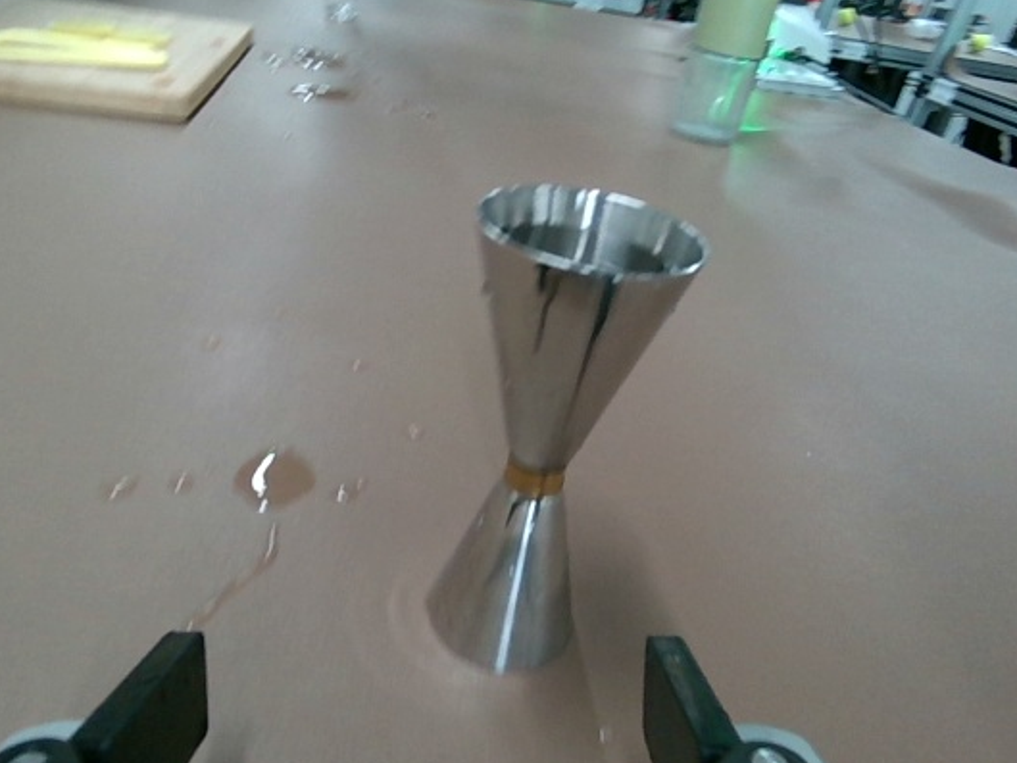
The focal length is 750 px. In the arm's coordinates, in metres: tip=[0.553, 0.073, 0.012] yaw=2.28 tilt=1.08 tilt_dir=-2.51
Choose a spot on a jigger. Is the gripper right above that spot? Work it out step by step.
Jigger: pixel (571, 341)
Spot straight below the gripper: (419, 714)
Error right in the picture ≈ 0.021 m
Error up in the picture ≈ 0.019 m
Picture right, in the arm's axes = (cos(yaw), sin(yaw)) = (cos(2.28), sin(2.28)) = (-0.651, 0.759)
Picture up, in the arm's axes = (-sin(yaw), cos(yaw)) = (-0.759, -0.651)
Move = error right * picture right + error up * picture up = 0.021 * (-0.651, 0.759) + 0.019 * (-0.759, -0.651) = (-0.028, 0.004) m
Goal = tip + move = (0.553, 0.073) + (-0.028, 0.004) = (0.525, 0.077) m
Distance to move = sqrt((-0.028)^2 + 0.004^2) = 0.028 m
Lined up (within 0.02 m)? 0.028 >= 0.02, so no
